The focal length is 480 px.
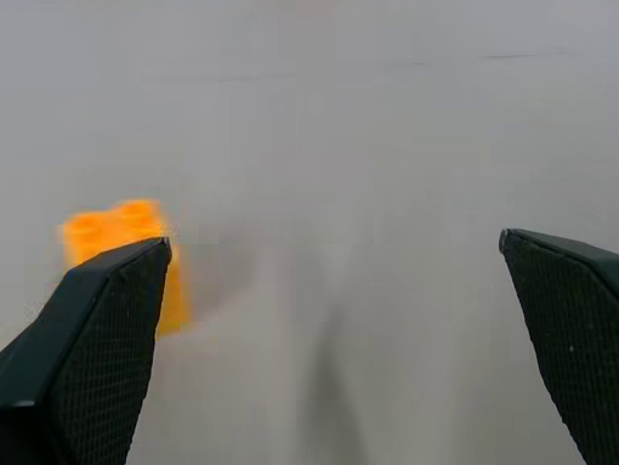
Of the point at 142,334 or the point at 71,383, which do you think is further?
the point at 142,334

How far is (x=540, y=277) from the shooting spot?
0.09 m

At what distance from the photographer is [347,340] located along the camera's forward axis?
176 millimetres

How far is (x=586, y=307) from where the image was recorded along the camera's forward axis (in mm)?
74

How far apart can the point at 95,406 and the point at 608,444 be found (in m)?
0.07

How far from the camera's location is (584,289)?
0.07 metres

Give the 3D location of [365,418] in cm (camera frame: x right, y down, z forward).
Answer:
(1.8, 6.0, 15.6)

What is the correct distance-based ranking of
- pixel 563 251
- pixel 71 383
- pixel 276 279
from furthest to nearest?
pixel 276 279 → pixel 563 251 → pixel 71 383

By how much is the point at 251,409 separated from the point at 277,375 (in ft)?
0.05

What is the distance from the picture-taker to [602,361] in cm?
7.0

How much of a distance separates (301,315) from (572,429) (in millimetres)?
115

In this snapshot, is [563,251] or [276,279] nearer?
[563,251]

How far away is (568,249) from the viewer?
0.08 m

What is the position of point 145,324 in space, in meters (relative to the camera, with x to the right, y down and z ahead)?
(-0.029, 0.016, 0.084)

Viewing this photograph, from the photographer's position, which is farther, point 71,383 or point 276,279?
point 276,279

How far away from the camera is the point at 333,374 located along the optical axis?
0.545ft

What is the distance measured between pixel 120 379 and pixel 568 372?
0.233ft

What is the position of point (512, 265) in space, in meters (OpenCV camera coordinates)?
(0.041, 0.007, 0.098)

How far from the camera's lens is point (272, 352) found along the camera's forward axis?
0.17 m

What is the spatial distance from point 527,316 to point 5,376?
0.09 meters

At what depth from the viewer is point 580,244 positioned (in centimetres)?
8.6

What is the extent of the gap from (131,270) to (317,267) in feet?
0.41

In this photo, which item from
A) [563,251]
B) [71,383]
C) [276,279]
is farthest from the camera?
[276,279]
